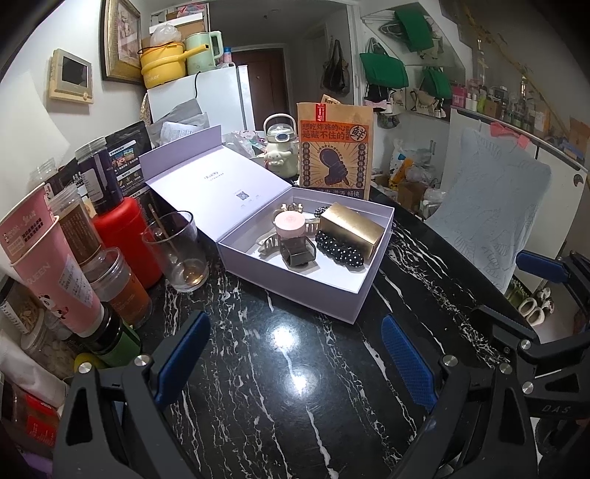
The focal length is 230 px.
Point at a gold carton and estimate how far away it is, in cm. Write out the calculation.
Pixel: (349, 227)
Edge pixels: (323, 212), (377, 246)
Size in pixels = √((377 - 323)² + (246 - 212)²) = 64 px
True size ≈ 10.2 cm
Distance from the camera = focal length · true size / size in pixels = 230 · 10.2 / 64 = 36.7 cm
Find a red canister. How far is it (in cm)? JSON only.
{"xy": [121, 227], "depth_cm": 27.3}
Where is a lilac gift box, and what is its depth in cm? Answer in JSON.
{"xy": [232, 196], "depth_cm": 40.4}
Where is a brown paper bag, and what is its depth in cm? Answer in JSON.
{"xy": [335, 133], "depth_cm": 40.5}
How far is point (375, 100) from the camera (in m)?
1.608
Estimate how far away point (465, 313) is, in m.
0.254
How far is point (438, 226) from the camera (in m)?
0.804
